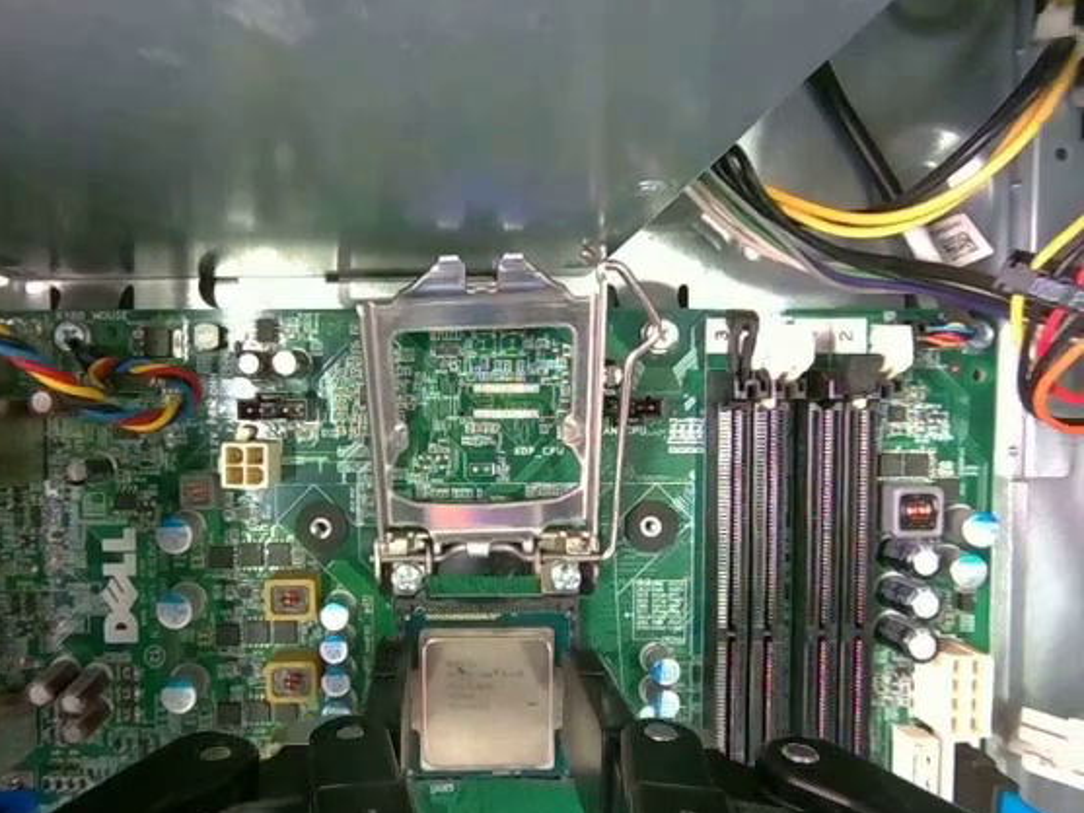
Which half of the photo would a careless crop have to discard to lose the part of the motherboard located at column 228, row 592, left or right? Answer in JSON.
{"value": "left"}
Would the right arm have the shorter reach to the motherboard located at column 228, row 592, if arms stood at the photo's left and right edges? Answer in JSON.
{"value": "no"}
